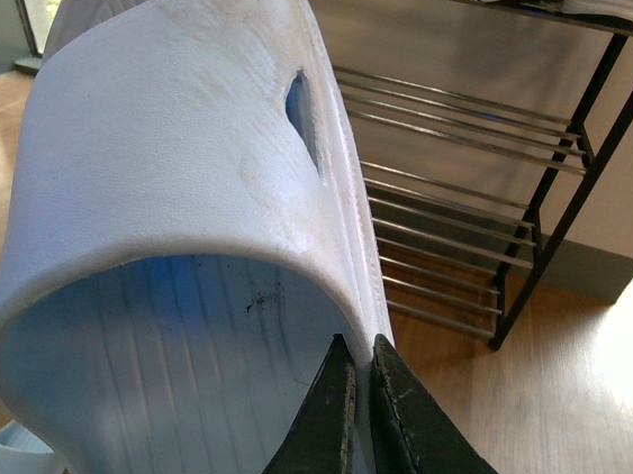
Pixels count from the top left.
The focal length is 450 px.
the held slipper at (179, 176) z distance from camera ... 73 mm
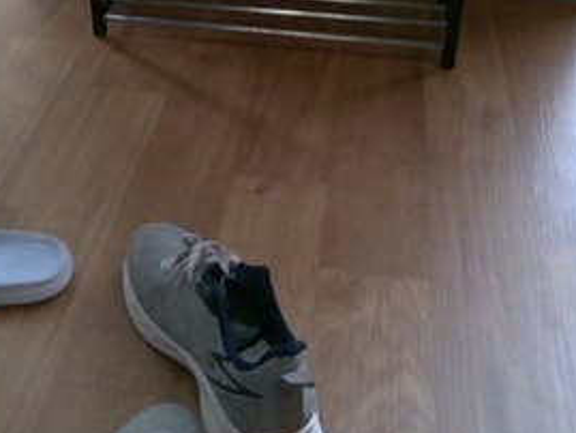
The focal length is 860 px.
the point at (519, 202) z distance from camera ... 945 mm
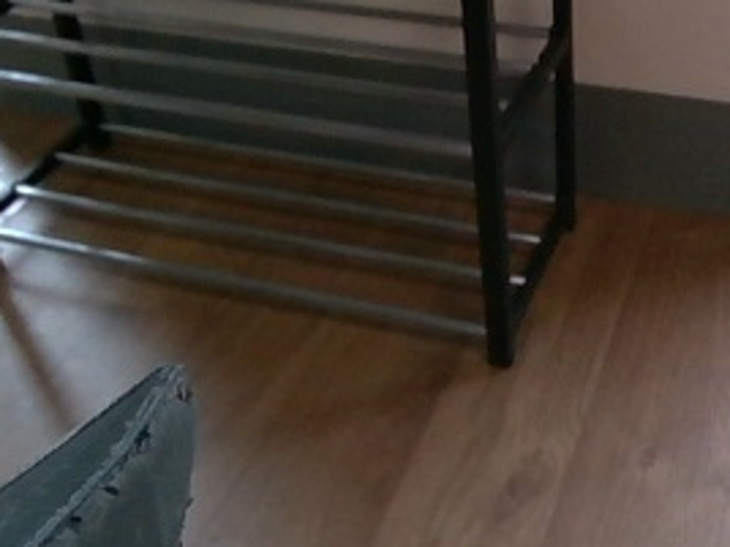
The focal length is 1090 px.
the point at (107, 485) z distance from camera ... 89 mm
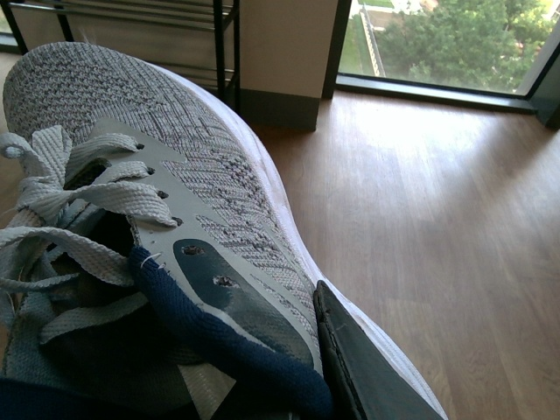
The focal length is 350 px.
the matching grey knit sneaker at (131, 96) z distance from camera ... 142 mm
